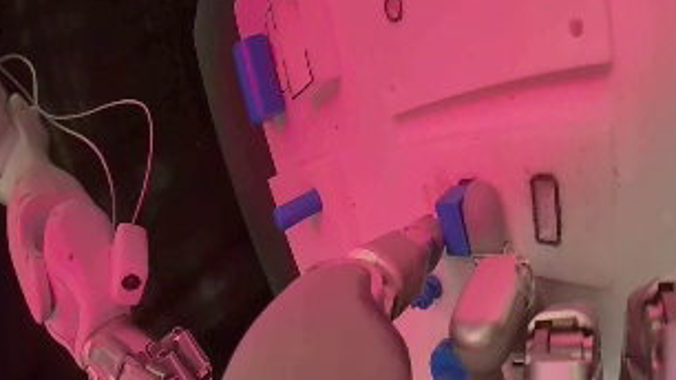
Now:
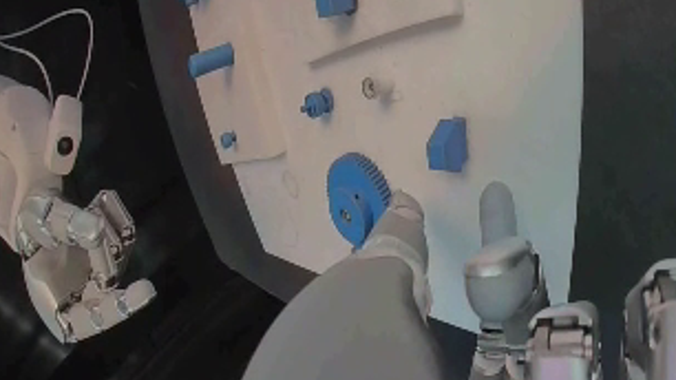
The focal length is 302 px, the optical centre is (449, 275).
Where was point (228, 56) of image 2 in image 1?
[315, 203]
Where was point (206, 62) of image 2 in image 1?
[292, 215]
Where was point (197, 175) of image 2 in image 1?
[271, 261]
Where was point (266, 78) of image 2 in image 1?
[359, 235]
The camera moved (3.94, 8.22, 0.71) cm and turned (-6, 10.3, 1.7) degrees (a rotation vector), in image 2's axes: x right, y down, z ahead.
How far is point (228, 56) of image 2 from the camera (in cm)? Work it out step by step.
Match in image 1: (315, 203)
Lens distortion: too large to triangulate
Estimated depth ≈ 18.2 cm
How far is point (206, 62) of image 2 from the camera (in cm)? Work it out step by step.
Match in image 1: (292, 215)
Lens distortion: too large to triangulate
Estimated depth ≈ 16.8 cm
